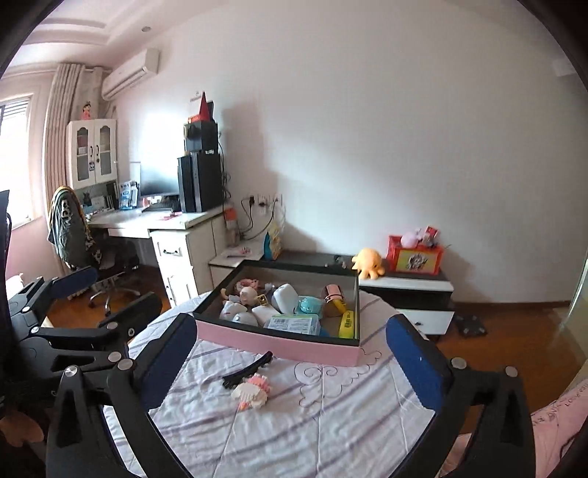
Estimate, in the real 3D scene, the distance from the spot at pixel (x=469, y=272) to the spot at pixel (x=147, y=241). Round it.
293 centimetres
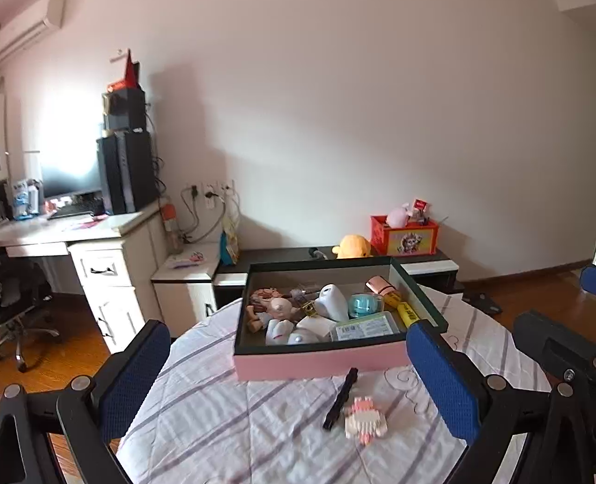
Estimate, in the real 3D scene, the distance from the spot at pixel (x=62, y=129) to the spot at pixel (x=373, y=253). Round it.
202 centimetres
